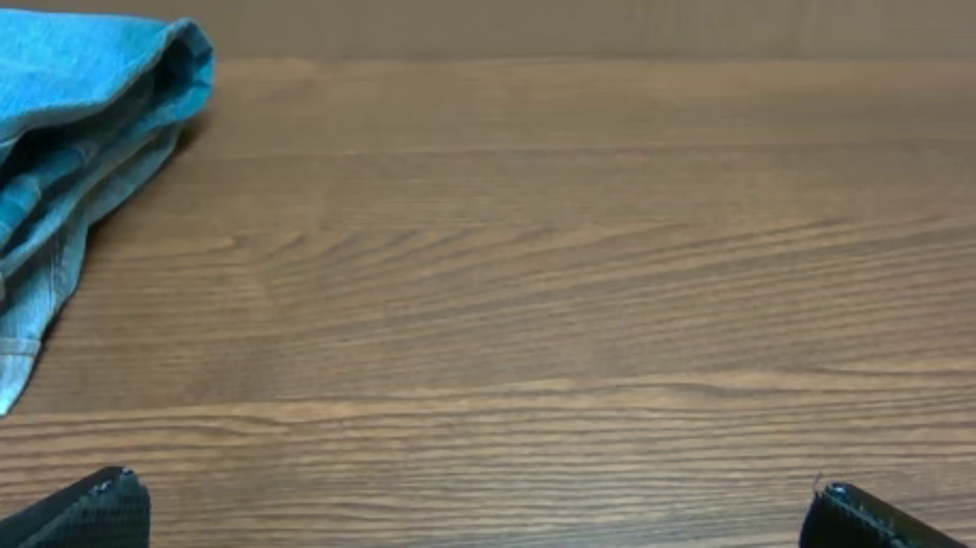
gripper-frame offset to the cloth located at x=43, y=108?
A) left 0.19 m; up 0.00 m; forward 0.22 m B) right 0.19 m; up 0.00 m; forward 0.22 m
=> A) left 0.19 m; up 0.00 m; forward 0.22 m
